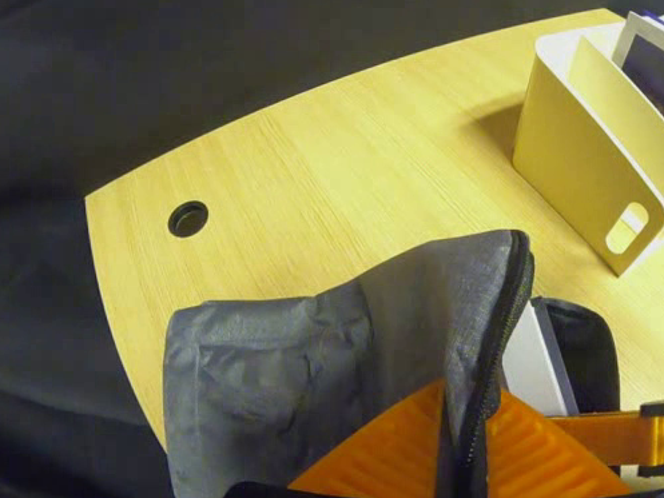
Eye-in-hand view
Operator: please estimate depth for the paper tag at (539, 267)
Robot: I can't spot any paper tag.
Operator: The spot at pixel (589, 132) or the spot at pixel (413, 75): which one is nearer the camera?
Robot: the spot at pixel (589, 132)
Operator: Tell me the distance from the viewpoint to the spot at pixel (398, 19).
Robot: 535 mm
Operator: what is distance of the wooden table at (352, 158) to the camera
Robot: 530 mm
Operator: Using depth, how far is the spot at pixel (249, 345) from the grey schoolbag at (325, 358)?
Robot: 74 mm
